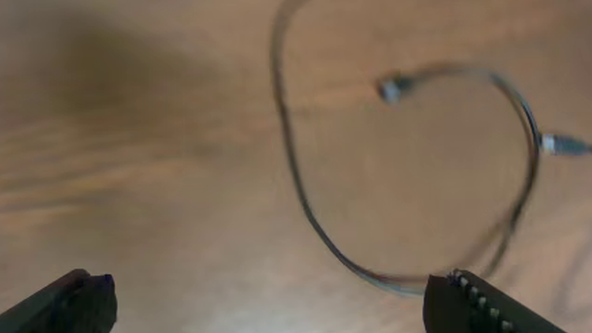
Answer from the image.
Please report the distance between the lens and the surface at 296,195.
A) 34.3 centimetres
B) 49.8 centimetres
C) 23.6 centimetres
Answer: A) 34.3 centimetres
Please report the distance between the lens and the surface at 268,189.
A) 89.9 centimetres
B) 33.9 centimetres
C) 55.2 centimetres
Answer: B) 33.9 centimetres
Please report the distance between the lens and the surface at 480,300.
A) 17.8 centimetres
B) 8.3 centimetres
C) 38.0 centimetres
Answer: B) 8.3 centimetres
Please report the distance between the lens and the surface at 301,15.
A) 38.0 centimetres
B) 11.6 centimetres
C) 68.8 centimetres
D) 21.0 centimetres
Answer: A) 38.0 centimetres
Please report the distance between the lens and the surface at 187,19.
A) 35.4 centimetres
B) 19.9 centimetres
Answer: A) 35.4 centimetres
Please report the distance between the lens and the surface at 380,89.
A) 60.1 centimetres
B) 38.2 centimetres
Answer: B) 38.2 centimetres
